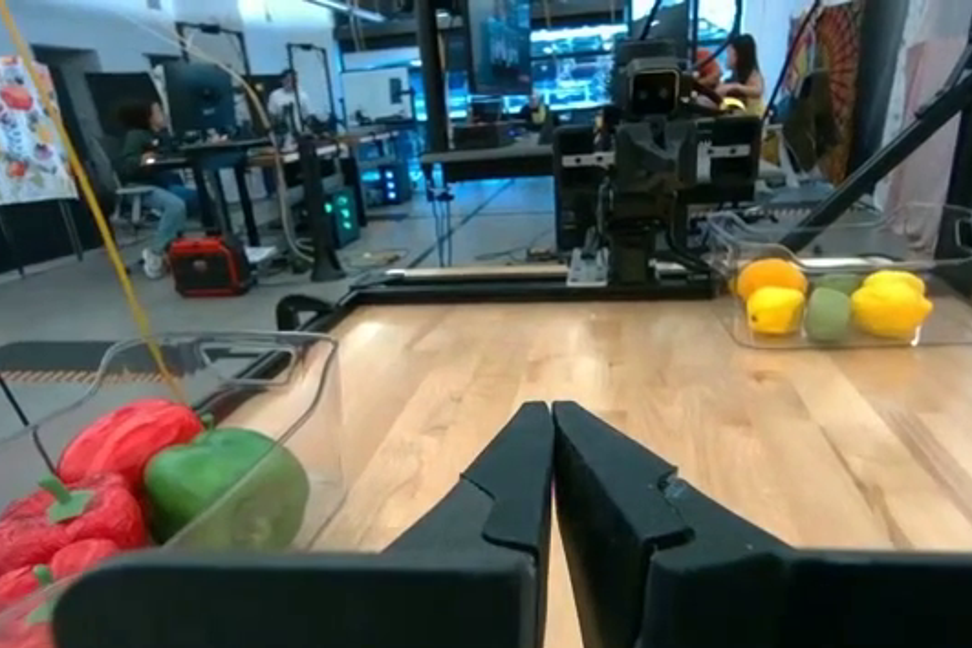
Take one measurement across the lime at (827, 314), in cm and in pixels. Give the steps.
Real span: about 5.2 cm
Edge pixels: (827, 288), (827, 341)
Span in pixels = 341 - 288 = 53 px
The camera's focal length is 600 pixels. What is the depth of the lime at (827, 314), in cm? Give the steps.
Depth = focal length * real span / span in pixels = 600 * 5.2 / 53 = 58.9 cm
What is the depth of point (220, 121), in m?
3.982
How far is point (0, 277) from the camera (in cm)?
492.3
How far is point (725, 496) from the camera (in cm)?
37.3
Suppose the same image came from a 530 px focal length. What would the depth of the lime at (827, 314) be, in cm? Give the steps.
Depth = focal length * real span / span in pixels = 530 * 5.2 / 53 = 52.0 cm
